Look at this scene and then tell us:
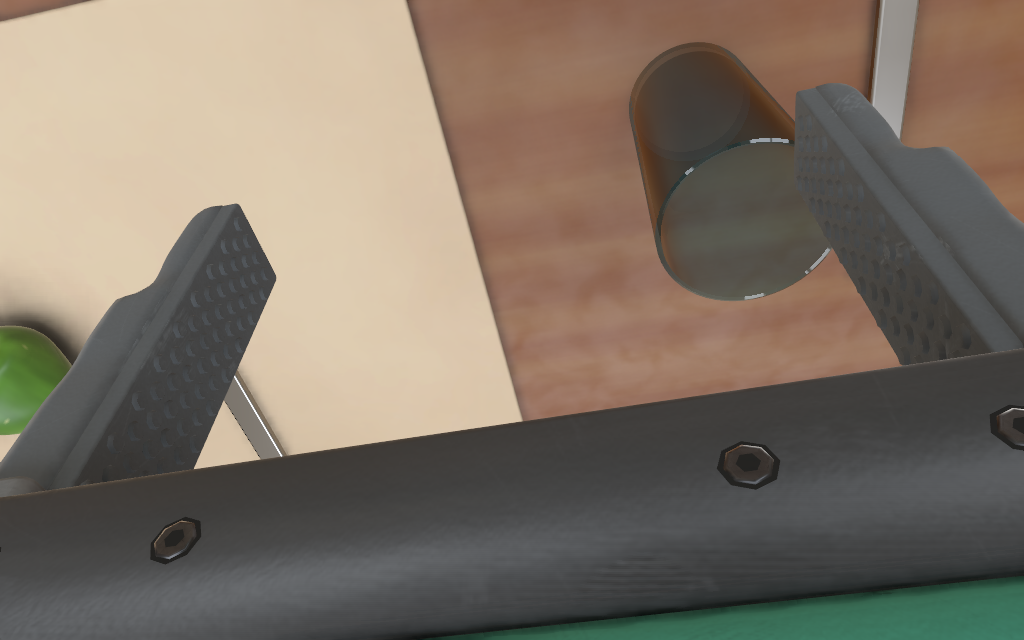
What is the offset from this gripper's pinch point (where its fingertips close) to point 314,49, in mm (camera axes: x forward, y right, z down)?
(198, -94, -102)

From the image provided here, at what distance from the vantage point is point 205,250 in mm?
138

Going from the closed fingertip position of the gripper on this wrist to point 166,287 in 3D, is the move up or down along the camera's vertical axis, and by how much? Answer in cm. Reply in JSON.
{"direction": "down", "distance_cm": 2.0}

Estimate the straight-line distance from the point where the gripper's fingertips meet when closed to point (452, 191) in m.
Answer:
0.251

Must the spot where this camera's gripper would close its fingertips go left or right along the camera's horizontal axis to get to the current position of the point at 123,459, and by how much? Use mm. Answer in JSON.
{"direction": "left", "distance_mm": 56}

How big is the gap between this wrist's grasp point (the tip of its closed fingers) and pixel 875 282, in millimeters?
70

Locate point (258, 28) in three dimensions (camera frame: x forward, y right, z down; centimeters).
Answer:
(34.3, -11.8, -13.6)

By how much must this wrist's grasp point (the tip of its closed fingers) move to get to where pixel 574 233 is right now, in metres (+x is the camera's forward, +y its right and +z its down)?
(0.266, 0.035, -0.023)

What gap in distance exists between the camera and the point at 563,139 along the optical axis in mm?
382

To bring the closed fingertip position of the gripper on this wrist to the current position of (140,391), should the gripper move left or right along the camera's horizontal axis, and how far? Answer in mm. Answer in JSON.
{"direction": "left", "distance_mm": 56}

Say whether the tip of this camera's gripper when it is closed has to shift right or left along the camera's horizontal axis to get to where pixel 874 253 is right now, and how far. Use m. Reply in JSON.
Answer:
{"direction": "right", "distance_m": 0.053}

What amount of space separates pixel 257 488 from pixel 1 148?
406 millimetres

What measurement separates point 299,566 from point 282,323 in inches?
16.12

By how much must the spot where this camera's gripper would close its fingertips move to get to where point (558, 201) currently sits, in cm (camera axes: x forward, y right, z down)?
(25.3, 2.5, -3.9)

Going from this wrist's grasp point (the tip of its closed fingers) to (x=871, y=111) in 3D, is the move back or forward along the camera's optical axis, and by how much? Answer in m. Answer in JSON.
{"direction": "back", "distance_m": 0.027}

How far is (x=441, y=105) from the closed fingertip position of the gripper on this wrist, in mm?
237

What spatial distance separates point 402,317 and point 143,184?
6.22 inches

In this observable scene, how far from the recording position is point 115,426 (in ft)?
0.345

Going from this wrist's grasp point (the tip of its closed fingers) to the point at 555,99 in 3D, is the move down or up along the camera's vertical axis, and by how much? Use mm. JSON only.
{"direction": "up", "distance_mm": 84}

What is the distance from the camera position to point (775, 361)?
18.76 inches
